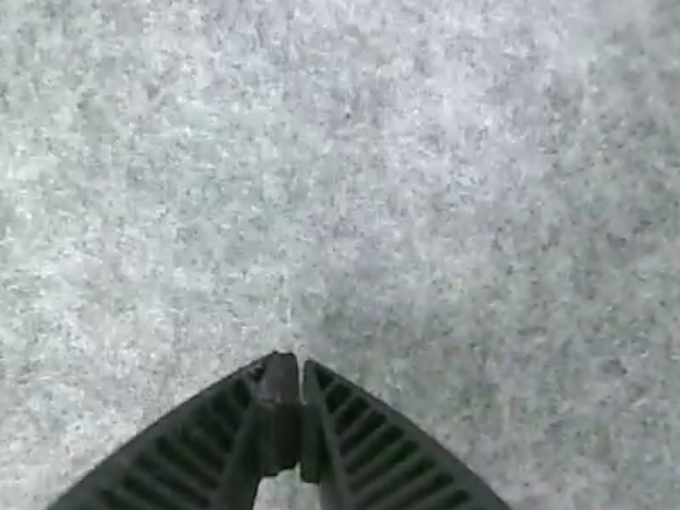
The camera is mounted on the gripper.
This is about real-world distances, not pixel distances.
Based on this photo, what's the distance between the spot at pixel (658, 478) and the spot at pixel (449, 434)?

0.037 metres

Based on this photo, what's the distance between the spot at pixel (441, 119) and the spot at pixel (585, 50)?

0.030 metres

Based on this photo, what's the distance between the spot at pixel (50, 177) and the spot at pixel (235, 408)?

0.062 metres

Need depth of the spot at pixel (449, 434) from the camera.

0.137 metres

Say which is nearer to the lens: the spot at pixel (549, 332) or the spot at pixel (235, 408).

the spot at pixel (235, 408)

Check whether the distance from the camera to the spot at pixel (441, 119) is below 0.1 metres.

no

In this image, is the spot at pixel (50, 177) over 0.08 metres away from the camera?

yes

